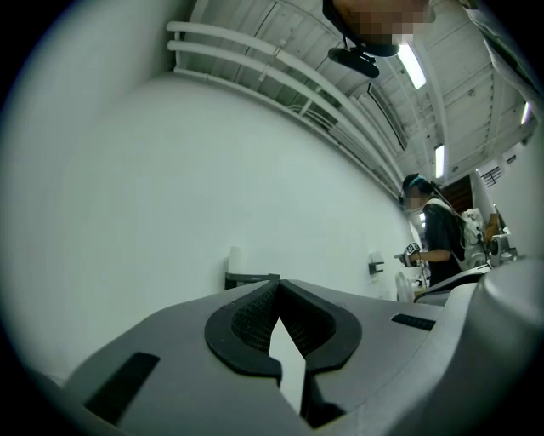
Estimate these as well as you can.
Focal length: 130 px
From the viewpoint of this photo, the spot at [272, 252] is 651 mm away.
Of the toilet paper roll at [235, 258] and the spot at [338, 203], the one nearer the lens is the toilet paper roll at [235, 258].
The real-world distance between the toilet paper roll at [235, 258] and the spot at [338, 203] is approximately 1023 mm.
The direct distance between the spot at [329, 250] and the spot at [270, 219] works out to 495 mm.
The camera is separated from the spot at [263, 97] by 1025 mm.
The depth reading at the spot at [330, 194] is 1113 mm.
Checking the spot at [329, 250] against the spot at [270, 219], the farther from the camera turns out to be the spot at [329, 250].
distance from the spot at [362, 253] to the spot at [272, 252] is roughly 975 mm
